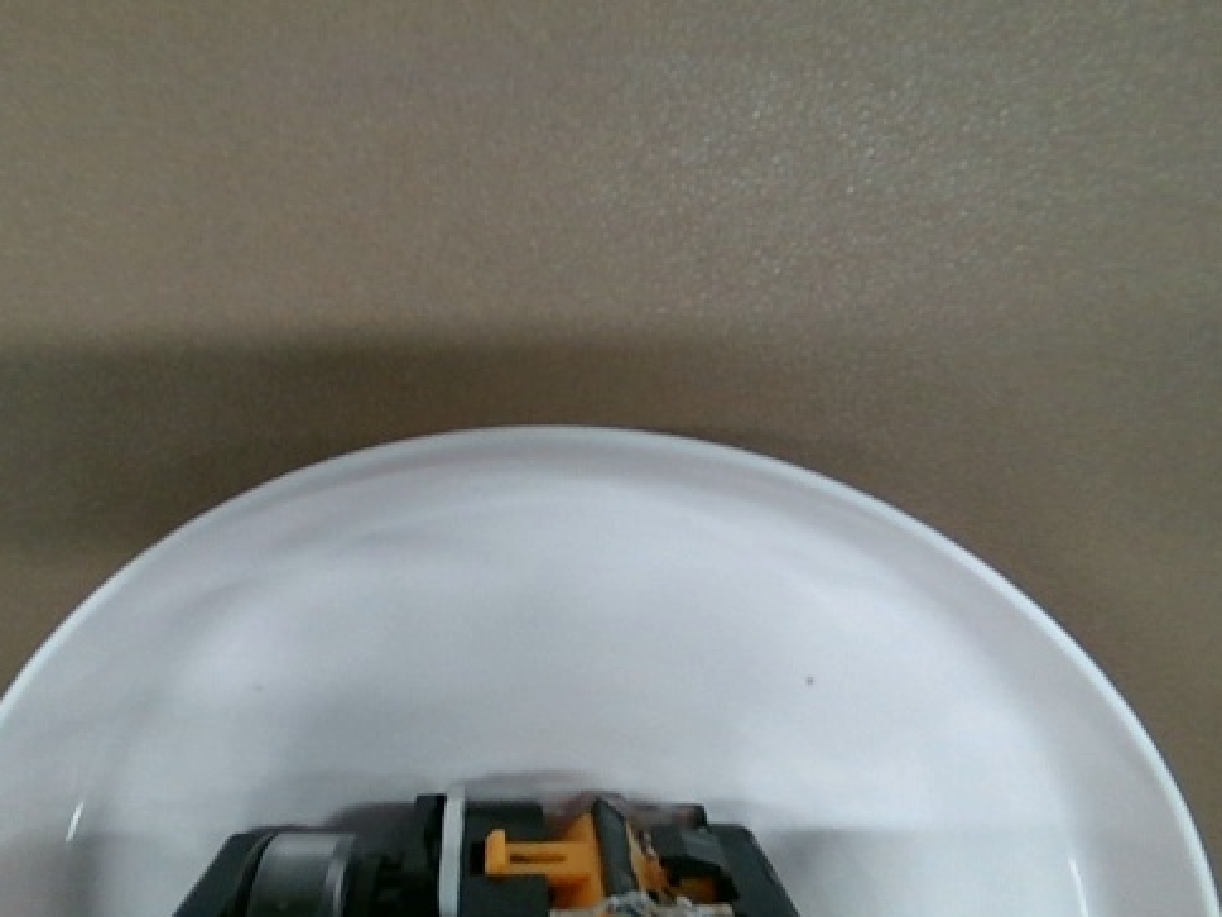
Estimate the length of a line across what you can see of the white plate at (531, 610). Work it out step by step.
True size ≈ 15.4 cm
Edge pixels: (2, 705), (1169, 779)
Apparent size = √((1169 - 2)² + (779 - 705)²) = 1169 px
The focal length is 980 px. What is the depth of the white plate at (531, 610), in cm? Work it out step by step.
Distance = focal length · true size / apparent size = 980 · 15.4 / 1169 = 12.9 cm
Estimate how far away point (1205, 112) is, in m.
0.13
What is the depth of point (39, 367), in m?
0.14
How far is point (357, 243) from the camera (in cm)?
13.5
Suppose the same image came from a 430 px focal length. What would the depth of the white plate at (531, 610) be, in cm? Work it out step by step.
Distance = focal length · true size / apparent size = 430 · 15.4 / 1169 = 5.7 cm
